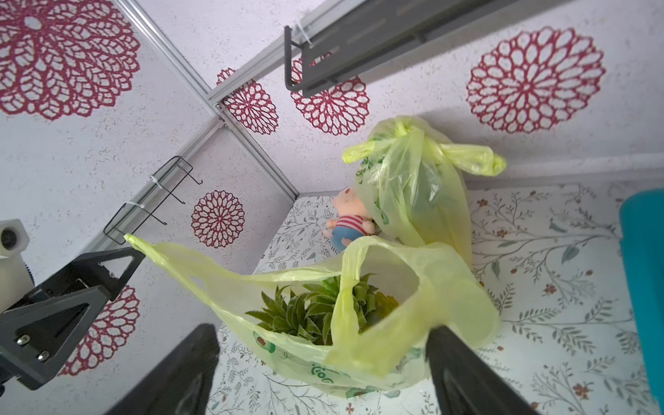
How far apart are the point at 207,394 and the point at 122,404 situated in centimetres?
3.5

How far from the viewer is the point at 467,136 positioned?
52.5 centimetres

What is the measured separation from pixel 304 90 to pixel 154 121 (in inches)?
18.76

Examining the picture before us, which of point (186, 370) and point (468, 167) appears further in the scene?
point (468, 167)

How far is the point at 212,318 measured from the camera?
31.84 inches

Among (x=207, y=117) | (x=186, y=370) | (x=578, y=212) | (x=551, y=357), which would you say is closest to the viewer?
(x=186, y=370)

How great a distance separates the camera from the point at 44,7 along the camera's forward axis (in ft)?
1.712

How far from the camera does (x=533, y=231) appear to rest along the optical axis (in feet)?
1.462

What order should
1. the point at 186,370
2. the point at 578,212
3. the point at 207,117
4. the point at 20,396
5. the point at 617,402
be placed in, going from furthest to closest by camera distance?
the point at 207,117 → the point at 20,396 → the point at 578,212 → the point at 617,402 → the point at 186,370

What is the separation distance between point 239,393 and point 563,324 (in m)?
0.599

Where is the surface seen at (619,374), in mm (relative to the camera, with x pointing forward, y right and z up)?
(309, 320, -172)

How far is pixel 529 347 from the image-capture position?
36.2cm

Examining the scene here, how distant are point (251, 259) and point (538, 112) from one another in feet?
2.761

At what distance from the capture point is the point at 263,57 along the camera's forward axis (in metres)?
0.541

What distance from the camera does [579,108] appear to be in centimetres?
41.0

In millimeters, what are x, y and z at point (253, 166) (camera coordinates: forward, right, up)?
(901, -281, 139)

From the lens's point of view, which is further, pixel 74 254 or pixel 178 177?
pixel 178 177

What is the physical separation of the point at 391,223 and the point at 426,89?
262mm

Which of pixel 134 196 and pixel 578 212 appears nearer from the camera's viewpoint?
pixel 578 212

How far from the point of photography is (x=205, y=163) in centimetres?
78.0

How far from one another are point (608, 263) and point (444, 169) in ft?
0.817

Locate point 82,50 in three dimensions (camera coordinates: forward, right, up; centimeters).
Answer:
(56.9, -58.9, 34.5)

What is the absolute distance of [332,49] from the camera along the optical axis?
43.0 cm
